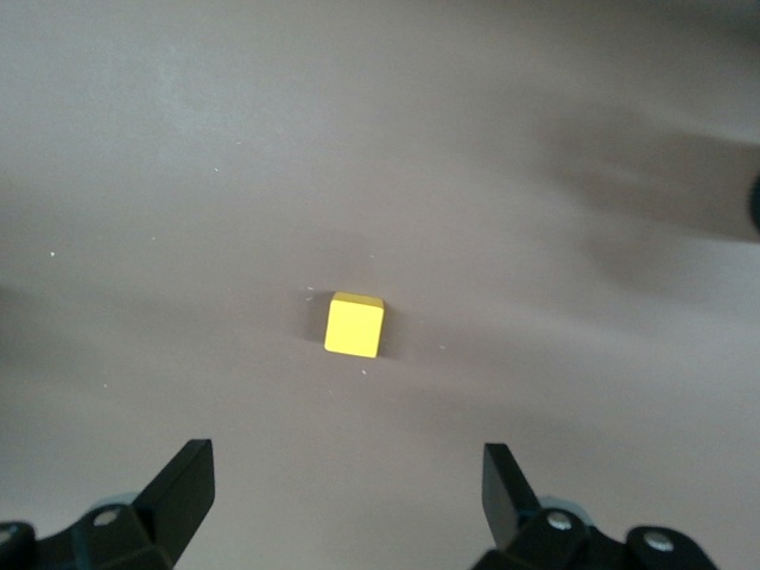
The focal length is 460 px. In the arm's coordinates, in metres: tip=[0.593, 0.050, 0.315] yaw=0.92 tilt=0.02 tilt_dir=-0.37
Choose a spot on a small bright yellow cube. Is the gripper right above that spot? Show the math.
Small bright yellow cube: pixel (354, 320)
Where the gripper would land: (367, 313)
Offset right in the picture ≈ -0.012 m
Offset up in the picture ≈ -0.006 m
Picture right, in the arm's axes = (cos(yaw), sin(yaw)) = (cos(0.92), sin(0.92)) = (0.606, 0.796)
Picture up, in the arm's axes = (-sin(yaw), cos(yaw)) = (-0.796, 0.606)
Move = offset right · picture right + offset up · picture up = -0.012 · (0.606, 0.796) + (-0.006) · (-0.796, 0.606) = (-0.002, -0.013) m
Target = tip + move = (0.593, 0.050) + (-0.002, -0.013) = (0.591, 0.037) m
Length of the move = √((-0.002)² + (-0.013)²) = 0.013 m
Lined up (within 0.02 m)? 0.013 < 0.02, so yes
